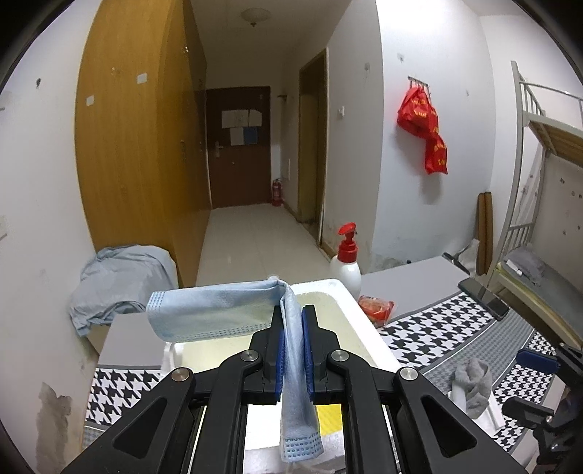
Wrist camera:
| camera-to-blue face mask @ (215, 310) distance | 11.6 cm |
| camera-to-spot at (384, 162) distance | 121.2 cm |
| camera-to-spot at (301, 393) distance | 8.5 cm |
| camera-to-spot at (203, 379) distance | 6.9 cm |
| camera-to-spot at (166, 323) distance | 11.5 cm |
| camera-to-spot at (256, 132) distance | 324.8 cm |
